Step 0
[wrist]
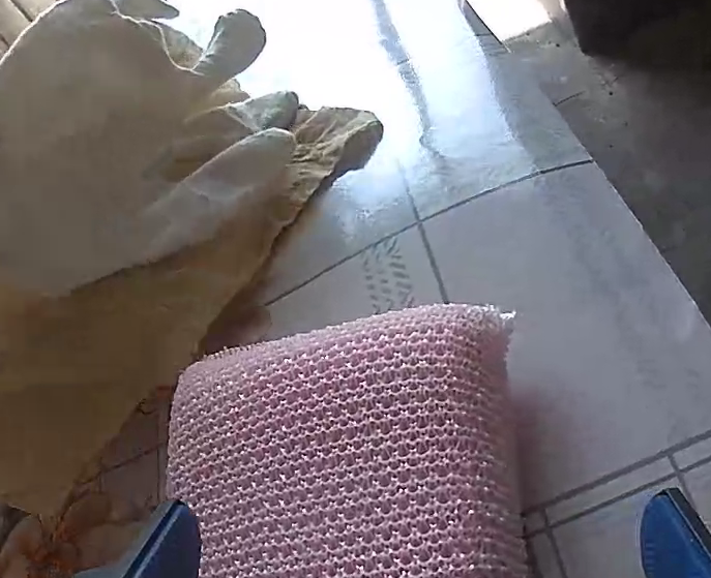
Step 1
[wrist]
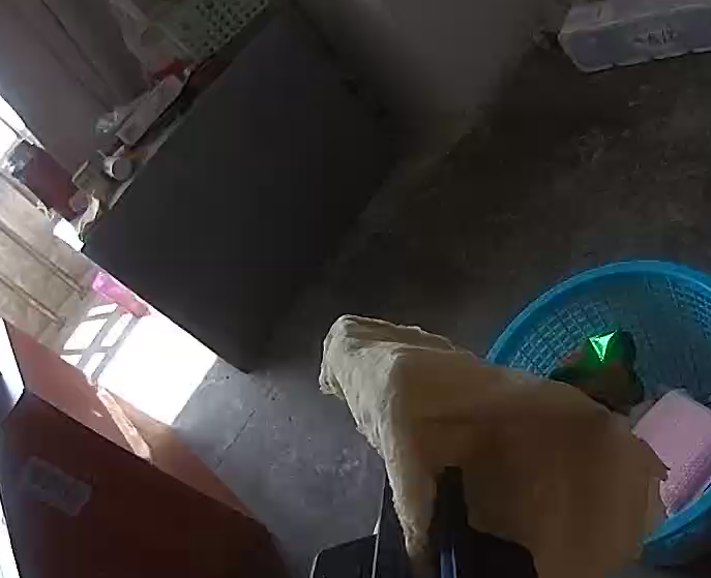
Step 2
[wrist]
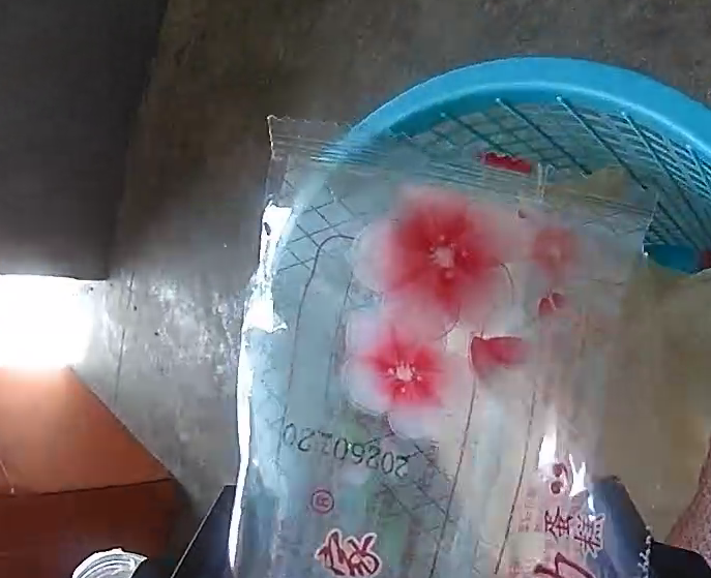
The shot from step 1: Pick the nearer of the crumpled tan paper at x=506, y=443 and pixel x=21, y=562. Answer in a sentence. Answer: Looking at the crumpled tan paper at x=506, y=443 and pixel x=21, y=562, what sits nearer the lens is the crumpled tan paper at x=506, y=443.
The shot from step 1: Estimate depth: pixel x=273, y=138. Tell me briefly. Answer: Looking through the camera, pixel x=273, y=138 is about 46.4 inches away.
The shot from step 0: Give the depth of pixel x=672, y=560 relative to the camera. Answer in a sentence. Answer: Relative to the camera, pixel x=672, y=560 sits at a depth of 3.5 inches.
